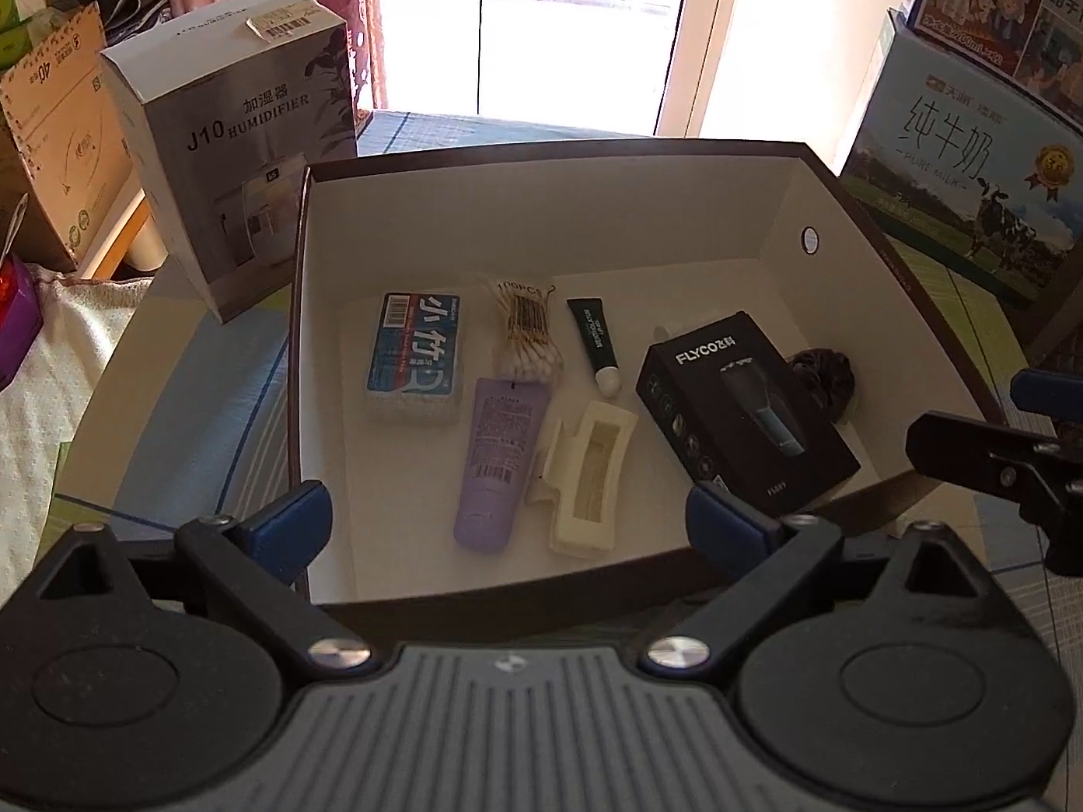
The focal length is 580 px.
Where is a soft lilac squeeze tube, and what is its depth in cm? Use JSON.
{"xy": [498, 459], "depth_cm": 30.7}
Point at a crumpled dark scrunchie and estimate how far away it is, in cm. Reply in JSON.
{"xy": [825, 373], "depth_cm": 34.2}
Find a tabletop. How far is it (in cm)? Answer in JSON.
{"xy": [211, 397], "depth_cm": 34.4}
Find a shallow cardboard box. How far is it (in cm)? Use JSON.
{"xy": [522, 194], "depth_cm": 35.6}
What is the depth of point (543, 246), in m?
0.40
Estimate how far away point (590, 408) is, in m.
0.33
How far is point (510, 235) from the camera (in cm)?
38.0
